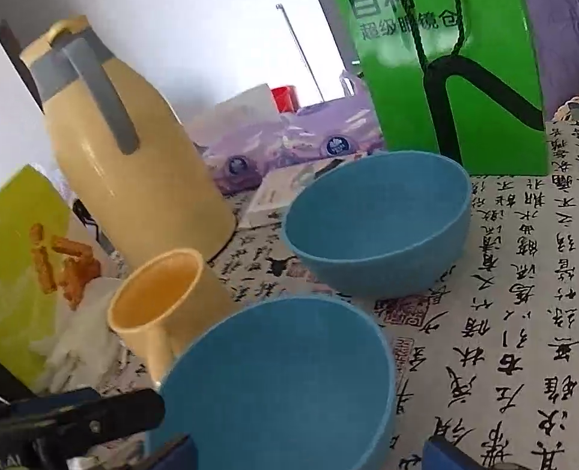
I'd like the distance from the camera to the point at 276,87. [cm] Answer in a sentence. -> From the viewpoint of this photo, the point at 276,87 is 282.0 cm away.
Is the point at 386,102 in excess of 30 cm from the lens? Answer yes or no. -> Yes
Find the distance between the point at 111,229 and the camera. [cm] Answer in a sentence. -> In camera coordinates, the point at 111,229 has a depth of 46.2 cm.
